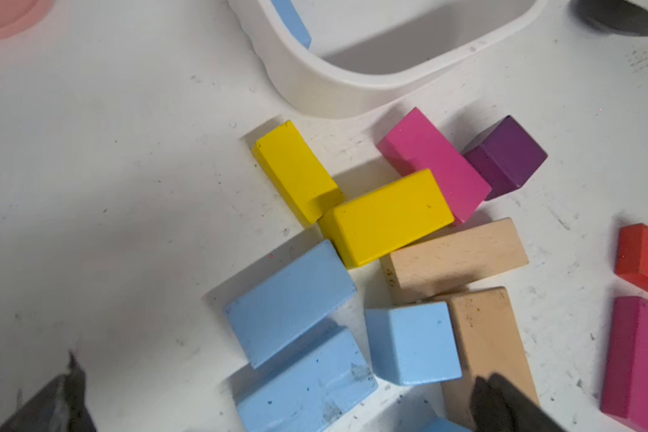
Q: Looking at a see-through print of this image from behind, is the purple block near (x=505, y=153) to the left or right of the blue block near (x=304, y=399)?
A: left
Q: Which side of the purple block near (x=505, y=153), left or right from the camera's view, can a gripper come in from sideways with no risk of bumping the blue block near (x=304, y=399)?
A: right
